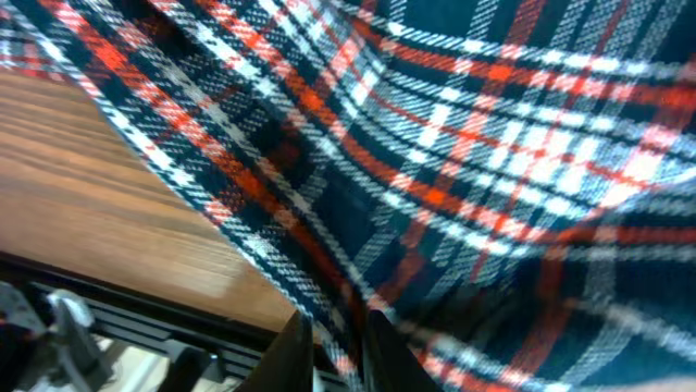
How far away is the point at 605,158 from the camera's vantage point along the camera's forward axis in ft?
0.366

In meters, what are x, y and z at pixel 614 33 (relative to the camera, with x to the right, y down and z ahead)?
(0.076, -0.045, 0.098)

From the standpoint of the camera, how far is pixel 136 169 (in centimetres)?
20.8

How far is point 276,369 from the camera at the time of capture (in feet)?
0.198

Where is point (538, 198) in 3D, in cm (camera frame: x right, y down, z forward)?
(6.9, 0.1, 12.5)

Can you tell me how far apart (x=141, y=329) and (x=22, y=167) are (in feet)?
0.489

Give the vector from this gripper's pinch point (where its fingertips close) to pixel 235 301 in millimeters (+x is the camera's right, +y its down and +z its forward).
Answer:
(-81, 44, 165)

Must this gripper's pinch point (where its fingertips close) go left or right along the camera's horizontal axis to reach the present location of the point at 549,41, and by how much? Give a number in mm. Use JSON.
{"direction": "right", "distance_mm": 60}

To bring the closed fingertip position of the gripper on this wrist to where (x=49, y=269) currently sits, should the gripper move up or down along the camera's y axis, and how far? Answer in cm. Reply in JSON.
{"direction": "down", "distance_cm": 2.8}

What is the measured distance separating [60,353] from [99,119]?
0.796 feet

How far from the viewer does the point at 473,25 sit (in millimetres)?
106

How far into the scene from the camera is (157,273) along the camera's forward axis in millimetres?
265

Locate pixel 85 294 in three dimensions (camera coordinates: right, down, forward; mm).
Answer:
(-211, 81, 284)

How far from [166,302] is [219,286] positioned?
6.1 centimetres

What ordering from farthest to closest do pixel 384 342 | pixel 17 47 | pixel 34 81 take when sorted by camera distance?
pixel 34 81
pixel 17 47
pixel 384 342

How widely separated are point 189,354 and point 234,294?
2.87 inches

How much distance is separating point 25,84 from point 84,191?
71 millimetres

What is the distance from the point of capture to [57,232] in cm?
26.7

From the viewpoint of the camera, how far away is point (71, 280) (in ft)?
0.950

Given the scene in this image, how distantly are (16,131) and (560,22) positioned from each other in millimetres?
288

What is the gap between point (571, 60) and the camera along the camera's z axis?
0.336 ft

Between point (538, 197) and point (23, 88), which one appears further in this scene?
point (23, 88)

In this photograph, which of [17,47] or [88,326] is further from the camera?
[88,326]

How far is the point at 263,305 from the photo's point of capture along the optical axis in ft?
0.836

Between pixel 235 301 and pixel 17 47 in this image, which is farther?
pixel 235 301

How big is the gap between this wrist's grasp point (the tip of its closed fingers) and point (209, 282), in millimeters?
190

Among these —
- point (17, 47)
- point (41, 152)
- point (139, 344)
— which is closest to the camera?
point (17, 47)
